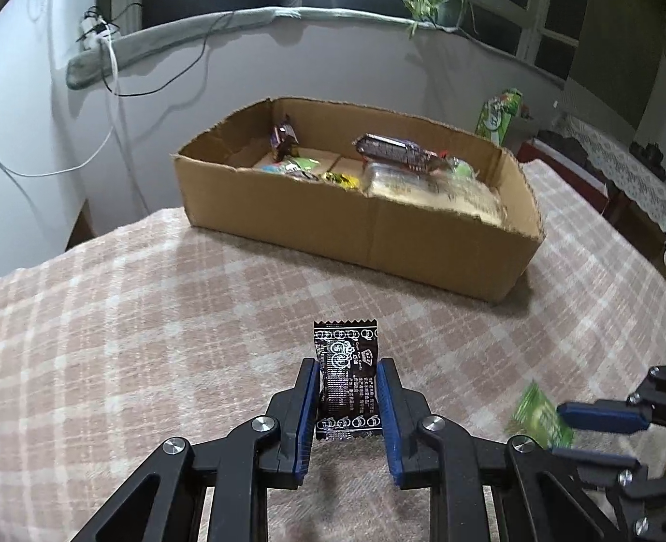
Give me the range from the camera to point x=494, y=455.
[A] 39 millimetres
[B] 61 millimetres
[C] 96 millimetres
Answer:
B
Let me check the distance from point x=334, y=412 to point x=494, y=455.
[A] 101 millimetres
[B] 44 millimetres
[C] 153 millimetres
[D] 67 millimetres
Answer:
D
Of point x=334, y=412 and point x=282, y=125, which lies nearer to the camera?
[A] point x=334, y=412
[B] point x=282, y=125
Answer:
A
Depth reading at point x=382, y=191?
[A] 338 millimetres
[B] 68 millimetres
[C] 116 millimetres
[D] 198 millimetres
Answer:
D
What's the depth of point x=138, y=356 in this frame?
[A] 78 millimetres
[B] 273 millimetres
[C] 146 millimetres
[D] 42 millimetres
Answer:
C
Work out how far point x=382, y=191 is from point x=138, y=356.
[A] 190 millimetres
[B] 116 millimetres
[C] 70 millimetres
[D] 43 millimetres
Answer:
A
